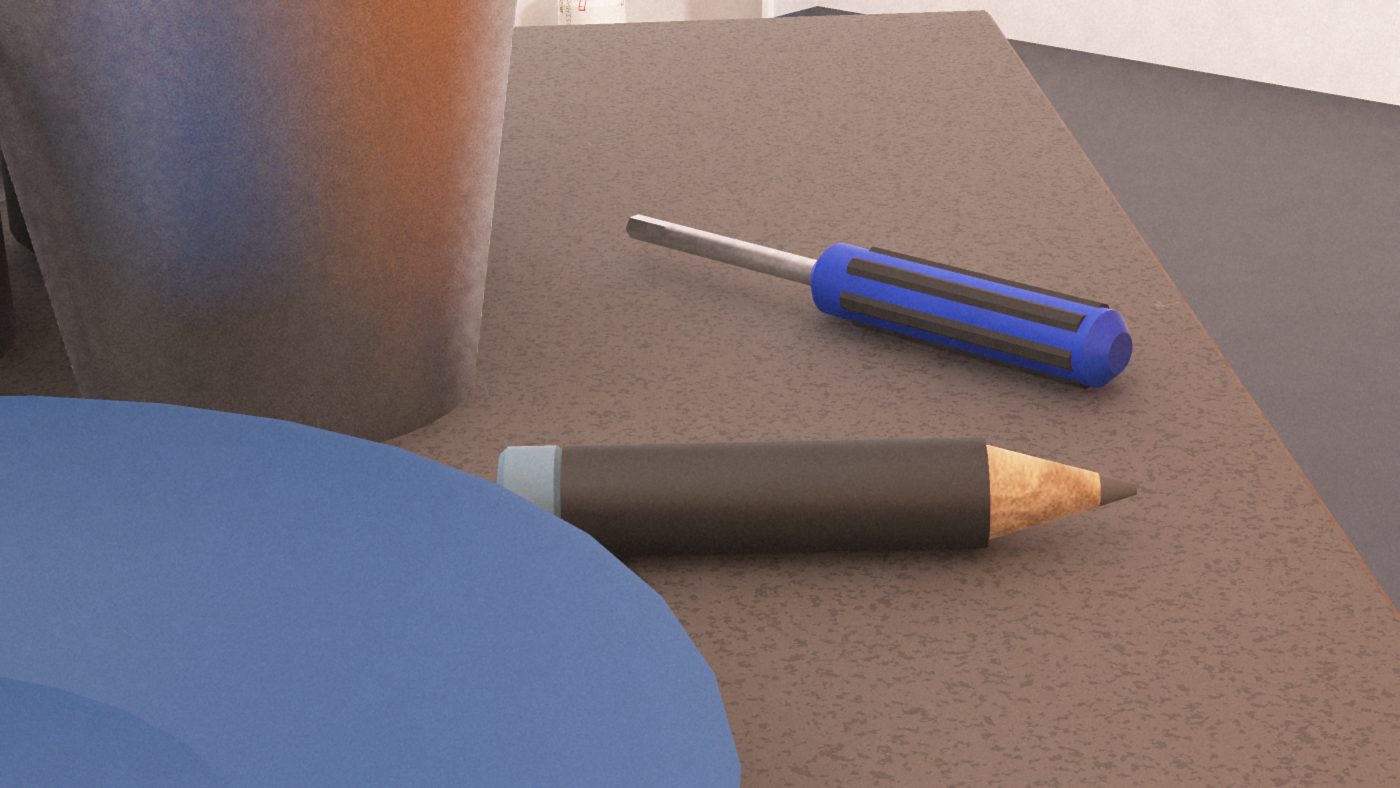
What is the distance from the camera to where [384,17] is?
0.34 m

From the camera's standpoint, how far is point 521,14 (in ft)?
7.58

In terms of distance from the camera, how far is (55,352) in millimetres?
420

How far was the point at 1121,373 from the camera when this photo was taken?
39.6 cm

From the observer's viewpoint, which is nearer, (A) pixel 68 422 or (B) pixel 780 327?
(A) pixel 68 422

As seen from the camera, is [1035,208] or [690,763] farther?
[1035,208]

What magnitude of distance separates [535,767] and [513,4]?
157 mm

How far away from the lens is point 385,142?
13.88 inches

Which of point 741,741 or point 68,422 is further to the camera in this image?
point 68,422

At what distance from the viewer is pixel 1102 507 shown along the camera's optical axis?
34.6cm

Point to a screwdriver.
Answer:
(934,304)

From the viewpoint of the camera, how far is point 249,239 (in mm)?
351

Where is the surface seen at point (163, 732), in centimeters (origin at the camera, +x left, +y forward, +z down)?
(6.4, 28.4, 4.0)

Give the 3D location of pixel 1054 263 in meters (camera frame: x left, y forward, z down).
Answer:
(-0.067, 0.450, -0.025)

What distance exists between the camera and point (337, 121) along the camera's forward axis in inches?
13.64

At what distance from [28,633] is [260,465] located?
0.04m

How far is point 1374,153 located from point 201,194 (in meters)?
3.15

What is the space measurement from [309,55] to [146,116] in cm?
2.5
